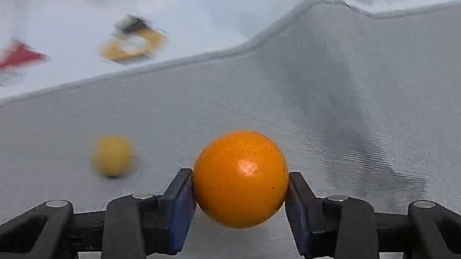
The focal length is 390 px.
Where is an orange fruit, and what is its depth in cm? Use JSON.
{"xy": [240, 175], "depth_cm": 12.3}
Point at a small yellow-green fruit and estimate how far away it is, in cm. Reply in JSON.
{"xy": [112, 159], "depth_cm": 24.5}
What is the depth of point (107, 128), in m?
0.282
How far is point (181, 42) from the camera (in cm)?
35.7
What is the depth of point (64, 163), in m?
0.259
